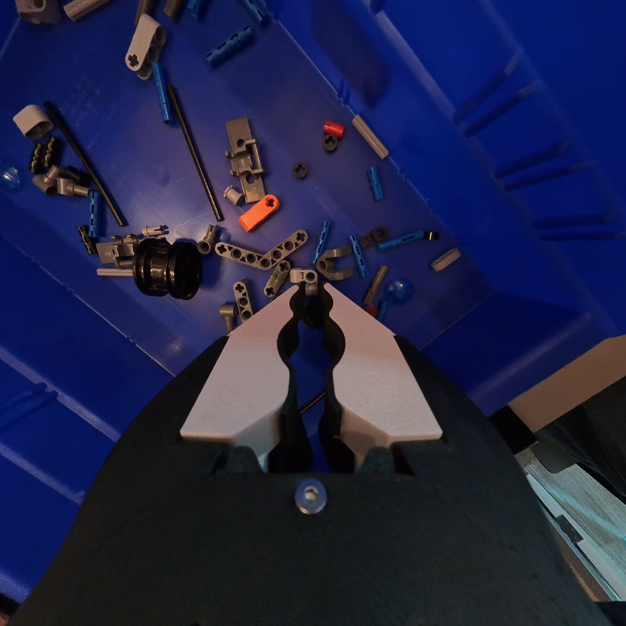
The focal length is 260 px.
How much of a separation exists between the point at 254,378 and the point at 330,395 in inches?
0.91

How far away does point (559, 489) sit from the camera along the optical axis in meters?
1.40

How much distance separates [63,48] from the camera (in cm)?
12.6

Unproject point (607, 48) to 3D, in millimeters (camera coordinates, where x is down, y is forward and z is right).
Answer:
(-51, 51, 57)

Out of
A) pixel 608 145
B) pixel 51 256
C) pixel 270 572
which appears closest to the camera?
pixel 270 572

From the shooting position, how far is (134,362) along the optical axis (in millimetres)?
159

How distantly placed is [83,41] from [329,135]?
0.409 ft

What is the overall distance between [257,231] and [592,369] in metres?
0.22

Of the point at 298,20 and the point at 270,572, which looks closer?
the point at 270,572

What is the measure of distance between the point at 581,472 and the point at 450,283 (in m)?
1.95

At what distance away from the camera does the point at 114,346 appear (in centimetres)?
15.6

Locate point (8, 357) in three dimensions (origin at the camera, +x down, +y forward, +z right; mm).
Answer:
(20, 117, -135)

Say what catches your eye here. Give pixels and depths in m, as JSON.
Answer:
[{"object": "black wheel", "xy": [167, 267], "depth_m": 0.126}, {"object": "blue bin", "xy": [440, 169], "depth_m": 0.112}, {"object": "grey angled beam", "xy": [264, 263], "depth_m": 0.150}]

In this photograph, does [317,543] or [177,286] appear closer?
[317,543]

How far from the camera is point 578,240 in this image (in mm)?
87

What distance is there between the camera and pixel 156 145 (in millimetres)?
137

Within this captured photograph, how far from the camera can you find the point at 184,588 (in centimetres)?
3.9

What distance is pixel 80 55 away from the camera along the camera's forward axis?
4.98 inches
